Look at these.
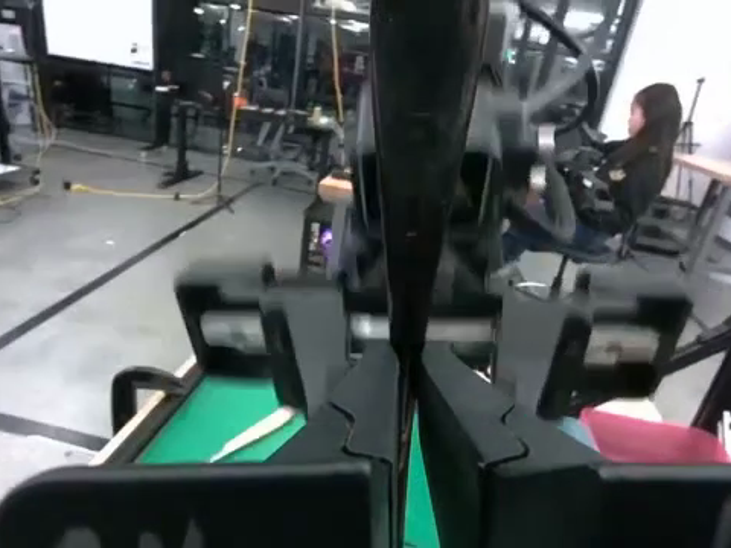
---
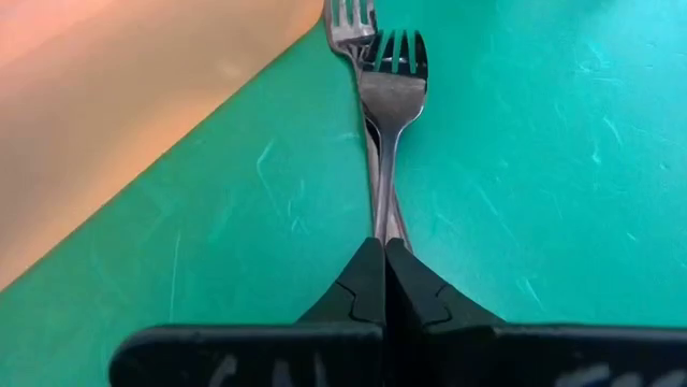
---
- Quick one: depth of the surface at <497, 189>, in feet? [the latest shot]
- 0.4 ft
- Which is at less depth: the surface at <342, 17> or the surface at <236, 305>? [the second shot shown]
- the surface at <236, 305>
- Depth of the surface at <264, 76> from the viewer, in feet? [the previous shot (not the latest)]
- 13.8 ft
